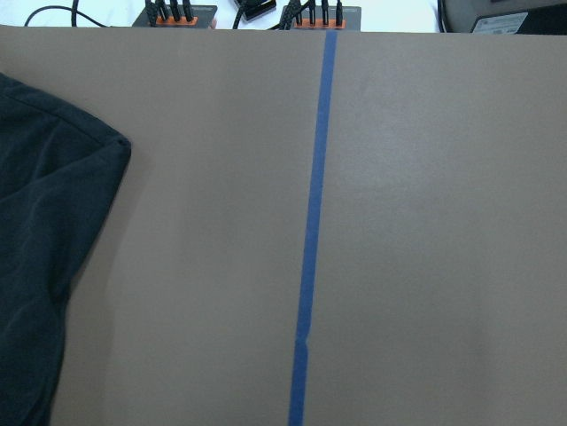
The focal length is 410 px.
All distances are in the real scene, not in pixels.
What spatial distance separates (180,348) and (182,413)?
1.70 inches

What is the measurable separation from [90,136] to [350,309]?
26.4 centimetres

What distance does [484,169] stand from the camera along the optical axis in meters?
0.32

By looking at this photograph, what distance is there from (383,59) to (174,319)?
277 mm

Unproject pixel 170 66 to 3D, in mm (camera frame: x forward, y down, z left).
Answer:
(378, -134, 105)

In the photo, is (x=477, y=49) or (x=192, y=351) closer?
(x=192, y=351)

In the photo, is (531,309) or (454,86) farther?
(454,86)

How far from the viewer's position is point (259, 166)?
1.113 feet

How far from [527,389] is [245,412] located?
190 millimetres

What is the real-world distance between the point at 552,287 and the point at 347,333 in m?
0.15

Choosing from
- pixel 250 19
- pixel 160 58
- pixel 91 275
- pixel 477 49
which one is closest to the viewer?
pixel 91 275

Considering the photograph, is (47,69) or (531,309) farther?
(47,69)

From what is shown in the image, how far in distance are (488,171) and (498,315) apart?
0.11m

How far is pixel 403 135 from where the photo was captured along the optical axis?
33.6 cm

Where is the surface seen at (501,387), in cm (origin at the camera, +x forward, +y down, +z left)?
(27.3, 11.7, -14.5)

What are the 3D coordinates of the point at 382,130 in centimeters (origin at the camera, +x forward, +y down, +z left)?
(33.9, -6.8, -8.1)

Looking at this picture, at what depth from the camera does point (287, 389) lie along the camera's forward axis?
11.20 inches

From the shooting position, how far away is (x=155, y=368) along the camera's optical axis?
29.7cm

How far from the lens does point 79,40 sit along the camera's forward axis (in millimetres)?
397

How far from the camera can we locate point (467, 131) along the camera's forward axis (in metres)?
0.33

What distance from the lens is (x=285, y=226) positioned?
12.64 inches

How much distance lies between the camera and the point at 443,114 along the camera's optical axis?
33.8 cm

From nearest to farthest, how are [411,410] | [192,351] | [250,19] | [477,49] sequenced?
[411,410], [192,351], [477,49], [250,19]
